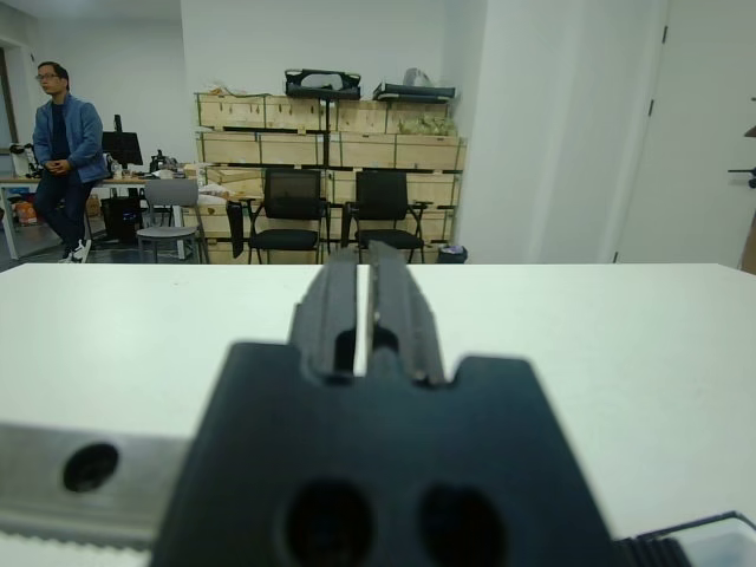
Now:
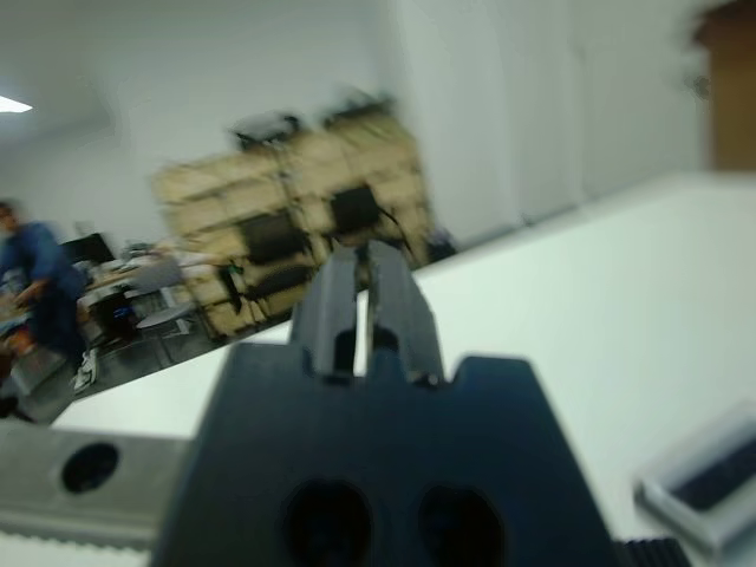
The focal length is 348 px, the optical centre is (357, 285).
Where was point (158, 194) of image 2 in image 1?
[201, 115]
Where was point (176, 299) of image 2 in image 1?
[184, 221]
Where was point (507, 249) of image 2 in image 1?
[514, 270]
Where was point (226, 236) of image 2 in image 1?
[251, 179]
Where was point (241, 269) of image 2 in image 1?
[255, 216]
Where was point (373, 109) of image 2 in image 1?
[434, 100]
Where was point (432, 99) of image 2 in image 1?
[498, 113]
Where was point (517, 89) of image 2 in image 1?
[585, 132]
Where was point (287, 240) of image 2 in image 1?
[308, 204]
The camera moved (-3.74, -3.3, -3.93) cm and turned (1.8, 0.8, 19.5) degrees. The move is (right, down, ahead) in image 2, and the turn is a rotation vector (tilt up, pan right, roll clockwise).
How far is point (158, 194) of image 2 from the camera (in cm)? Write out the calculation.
Match in image 1: (201, 115)
Lens distortion: small
Without the rotation = (201, 115) rotated by (-1.8, -0.8, -19.5) degrees = (151, 189)
Shift in x = 151 - 158 = -7 px, too small to triangulate
Estimated depth: about 273.7 cm
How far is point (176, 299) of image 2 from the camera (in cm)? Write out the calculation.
Match in image 1: (184, 221)
Lens distortion: small
Without the rotation = (184, 221) rotated by (-1.8, -0.8, -19.5) degrees = (169, 294)
Shift in x = 169 - 176 = -7 px, too small to triangulate
Estimated depth: about 262.9 cm
